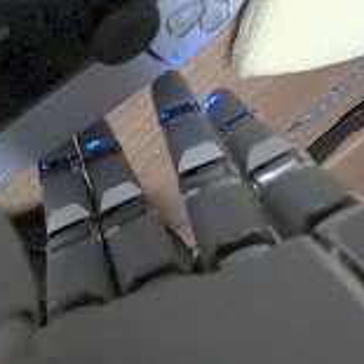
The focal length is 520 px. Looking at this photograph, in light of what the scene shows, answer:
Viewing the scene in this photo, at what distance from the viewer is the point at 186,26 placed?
5.22 inches

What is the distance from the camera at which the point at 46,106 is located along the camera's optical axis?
0.422 ft

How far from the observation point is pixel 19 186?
24.5cm

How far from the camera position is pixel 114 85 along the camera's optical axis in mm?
134

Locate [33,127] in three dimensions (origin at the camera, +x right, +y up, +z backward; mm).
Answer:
(-39, 13, -131)

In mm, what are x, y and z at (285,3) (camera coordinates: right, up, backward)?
(39, 65, -212)

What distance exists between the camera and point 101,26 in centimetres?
10.8

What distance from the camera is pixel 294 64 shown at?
24.5cm

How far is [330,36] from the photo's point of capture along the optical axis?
239mm

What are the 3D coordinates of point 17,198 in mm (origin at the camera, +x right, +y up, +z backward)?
(-83, -7, -252)

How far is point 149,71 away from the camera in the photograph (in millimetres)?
136

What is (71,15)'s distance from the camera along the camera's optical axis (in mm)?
111
